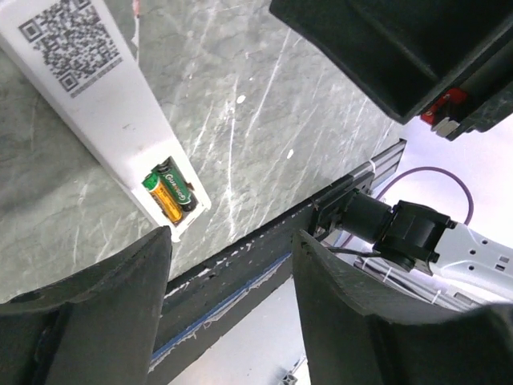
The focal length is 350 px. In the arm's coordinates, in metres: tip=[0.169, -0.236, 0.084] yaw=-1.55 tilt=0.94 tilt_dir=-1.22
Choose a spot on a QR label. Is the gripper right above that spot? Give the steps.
QR label: pixel (66, 34)
Going straight down, the gripper lands at: (146, 188)
Offset right in the image ~ -0.022 m
Offset up in the image ~ 0.077 m
Image right, in the arm's axes = (cos(yaw), sin(yaw)) = (cos(-1.55), sin(-1.55)) = (0.021, -1.000)
Image up, in the arm's axes = (-sin(yaw), cos(yaw)) = (1.000, 0.021)
Move = offset right * image right + offset up * image up = -0.022 * (0.021, -1.000) + 0.077 * (1.000, 0.021) = (0.077, 0.024) m
Goal = tip + move = (0.169, -0.236) + (0.077, 0.024) = (0.246, -0.212) m
Length of the move = sqrt(0.077**2 + 0.024**2) = 0.081 m
Lined up (within 0.02 m)? 0.081 >= 0.02, so no
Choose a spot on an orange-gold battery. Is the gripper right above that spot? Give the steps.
Orange-gold battery: pixel (159, 192)
Going straight down, the gripper lands at: (146, 188)
Offset right in the image ~ 0.007 m
Offset up in the image ~ -0.006 m
Image right, in the arm's axes = (cos(yaw), sin(yaw)) = (cos(-1.55), sin(-1.55)) = (0.021, -1.000)
Image up, in the arm's axes = (-sin(yaw), cos(yaw)) = (1.000, 0.021)
Move = offset right * image right + offset up * image up = 0.007 * (0.021, -1.000) + (-0.006) * (1.000, 0.021) = (-0.006, -0.007) m
Goal = tip + move = (0.169, -0.236) + (-0.006, -0.007) = (0.163, -0.243) m
Length of the move = sqrt((-0.006)**2 + (-0.007)**2) = 0.009 m
Lined up (within 0.02 m)? 0.009 < 0.02, so yes
